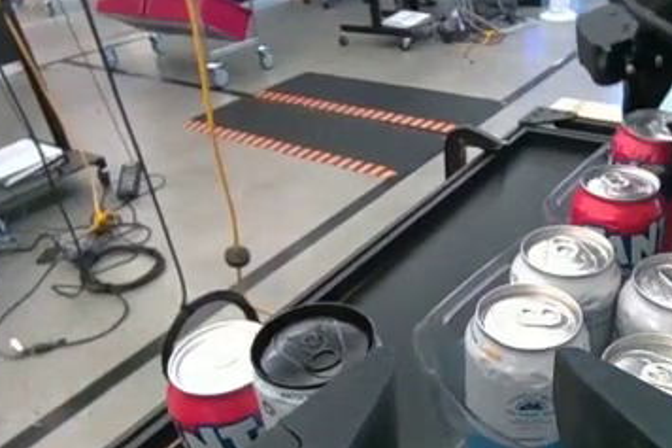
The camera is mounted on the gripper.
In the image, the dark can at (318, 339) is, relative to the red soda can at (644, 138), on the left.
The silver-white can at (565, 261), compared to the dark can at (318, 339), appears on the right side in the image.
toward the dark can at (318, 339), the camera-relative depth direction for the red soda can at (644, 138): closer
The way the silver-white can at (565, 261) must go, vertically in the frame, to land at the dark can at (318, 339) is down.
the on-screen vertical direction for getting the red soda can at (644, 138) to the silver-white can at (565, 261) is down
